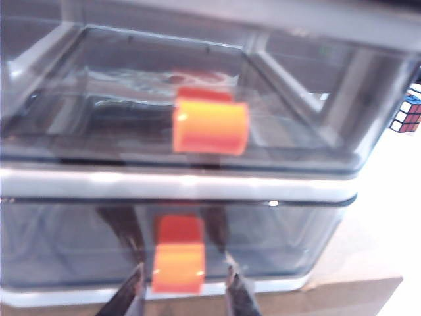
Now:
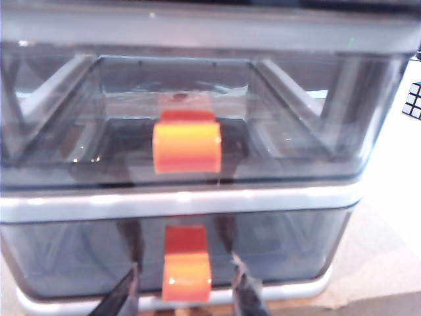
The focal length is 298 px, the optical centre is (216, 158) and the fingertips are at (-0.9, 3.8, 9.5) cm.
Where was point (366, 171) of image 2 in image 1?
[363, 169]
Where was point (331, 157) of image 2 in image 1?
[331, 151]
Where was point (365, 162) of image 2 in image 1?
[364, 159]
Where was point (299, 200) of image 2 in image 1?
[302, 191]
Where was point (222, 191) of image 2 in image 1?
[228, 178]
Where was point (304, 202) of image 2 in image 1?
[305, 193]
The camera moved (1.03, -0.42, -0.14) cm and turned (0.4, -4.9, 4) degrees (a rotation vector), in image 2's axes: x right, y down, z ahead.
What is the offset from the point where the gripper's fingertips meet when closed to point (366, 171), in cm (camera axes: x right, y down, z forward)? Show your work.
Match in image 1: (363, 169)
Lens distortion: small
With the camera's turn undone = (363, 169) rotated by (-0.4, 4.9, -4) degrees = (397, 160)
Parallax in x = 397 - 366 = 31 px
Pixels from centre = 397 - 216 = 181 px
Depth = (focal length * move right - pixels from centre * move ahead) / parallax = (298 * 1.03 - 181 * (-0.14)) / 31 = (306.94 - (-25.34)) / 31 = 332.28 / 31 = 10.7 cm
Right of the camera = (x - centre x) * depth / focal length = (366 - 216) * 10.7 / 298 = 5.4 cm
Down from the camera = (y - centre y) * depth / focal length = (171 - 158) * 10.7 / 298 = 0.5 cm
From the fingertips = (right, down, depth) - fingertips = (5.4, 0.5, 10.7) - (-0.9, 3.8, 9.5) = (6.3, -3.3, 1.2) cm
Between the fingers? no
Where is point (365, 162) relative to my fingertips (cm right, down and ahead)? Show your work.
Match in image 1: (364, 159)
Lens distortion: small
With the camera's turn undone = (364, 159) rotated by (-0.4, 4.9, -4) degrees = (397, 149)
Parallax in x = 397 - 365 = 32 px
Pixels from centre = 397 - 216 = 181 px
Depth = (focal length * move right - pixels from centre * move ahead) / parallax = (298 * 1.03 - 181 * (-0.14)) / 32 = (306.94 - (-25.34)) / 32 = 332.28 / 32 = 10.4 cm
Right of the camera = (x - centre x) * depth / focal length = (365 - 216) * 10.4 / 298 = 5.2 cm
Down from the camera = (y - centre y) * depth / focal length = (162 - 158) * 10.4 / 298 = 0.1 cm
From the fingertips = (right, down, depth) - fingertips = (5.2, 0.1, 10.4) - (-0.9, 3.8, 9.5) = (6.1, -3.7, 0.9) cm
Between the fingers? no
